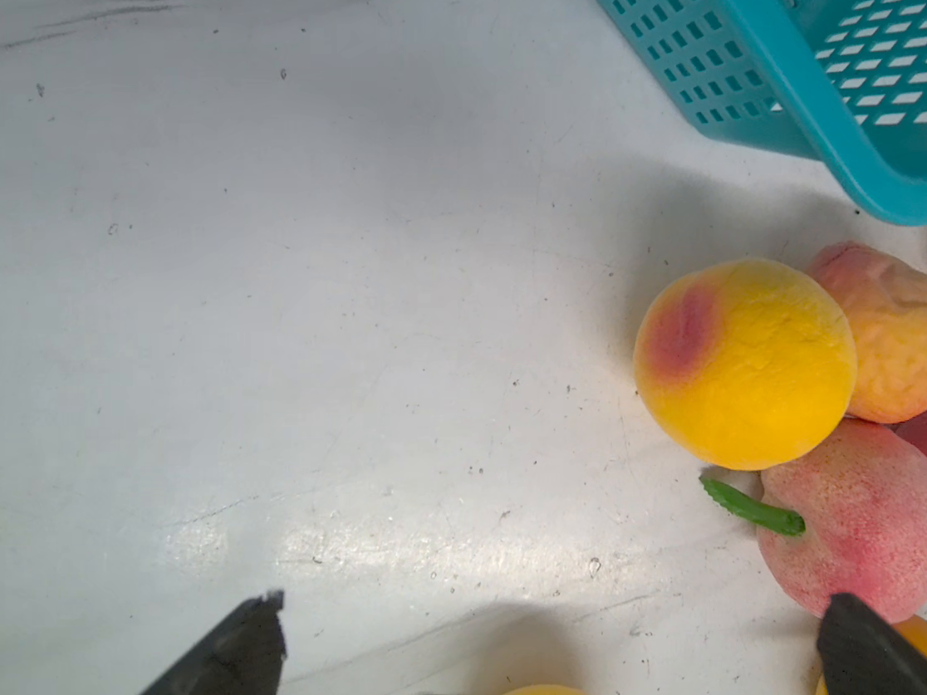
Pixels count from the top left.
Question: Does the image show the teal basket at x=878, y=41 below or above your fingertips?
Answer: above

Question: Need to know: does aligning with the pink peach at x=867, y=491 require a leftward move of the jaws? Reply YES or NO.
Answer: NO

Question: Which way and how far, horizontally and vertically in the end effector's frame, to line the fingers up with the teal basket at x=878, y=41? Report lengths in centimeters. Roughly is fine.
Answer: right 14 centimeters, up 7 centimeters

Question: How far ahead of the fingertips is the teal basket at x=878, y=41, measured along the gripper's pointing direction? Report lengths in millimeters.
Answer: 189 millimeters

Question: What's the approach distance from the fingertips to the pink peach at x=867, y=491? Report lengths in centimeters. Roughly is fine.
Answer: 10 centimeters

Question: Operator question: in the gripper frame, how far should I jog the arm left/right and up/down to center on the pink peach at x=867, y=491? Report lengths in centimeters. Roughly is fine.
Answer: right 13 centimeters, down 7 centimeters

